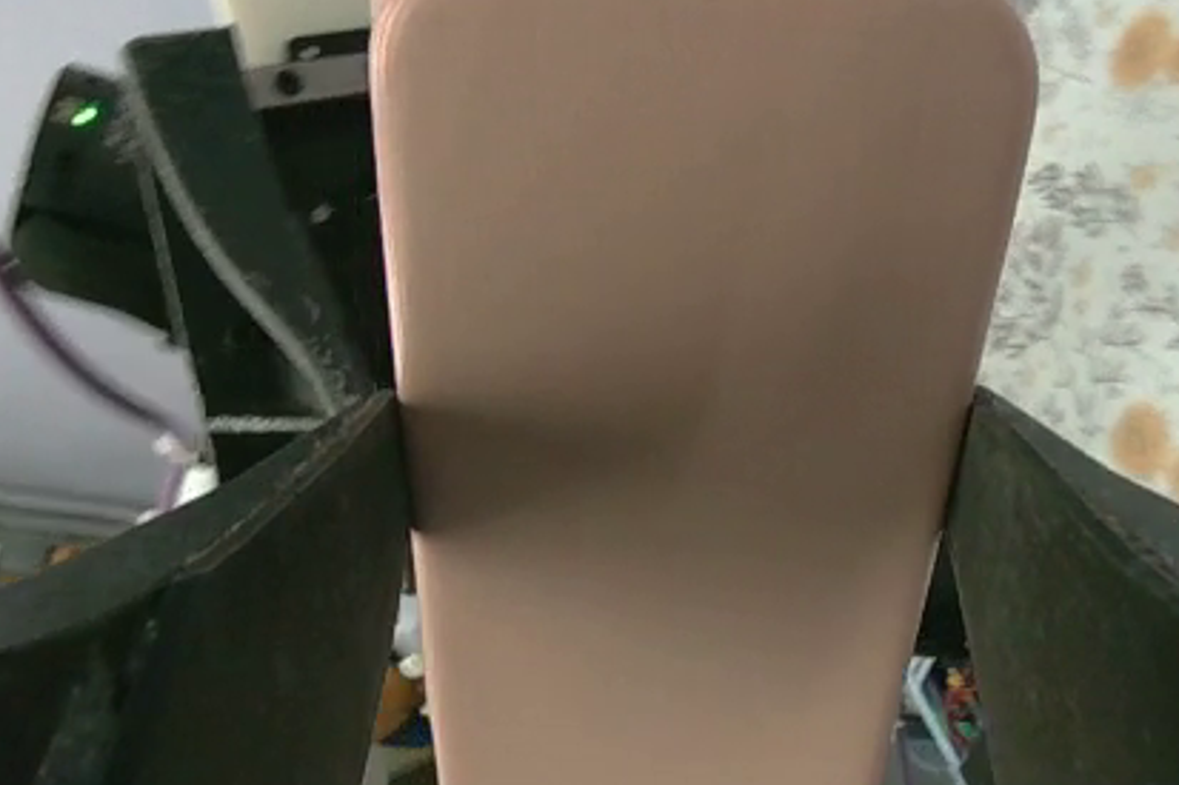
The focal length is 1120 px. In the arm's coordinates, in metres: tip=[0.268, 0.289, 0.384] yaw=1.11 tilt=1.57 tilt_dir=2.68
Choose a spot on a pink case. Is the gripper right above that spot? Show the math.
Pink case: at (686, 401)
Where the gripper would land: right of the picture
Error right in the picture ≈ 0.016 m, ignoring height (the point only appears left of the landing spot because of the viewpoint)
Error up in the picture ≈ -0.009 m
Picture right, in the arm's axes = (cos(yaw), sin(yaw)) = (cos(1.11), sin(1.11)) = (0.445, 0.896)
Picture up, in the arm's axes = (-sin(yaw), cos(yaw)) = (-0.896, 0.445)
Move = error right · picture right + error up · picture up = 0.016 · (0.445, 0.896) + (-0.009) · (-0.896, 0.445) = (0.015, 0.010) m
New position = tip + move = (0.268, 0.289) + (0.015, 0.010) = (0.283, 0.299) m
Distance to move = √(0.015² + 0.010²) = 0.018 m
Lined up (within 0.02 m)? 0.018 < 0.02, so yes
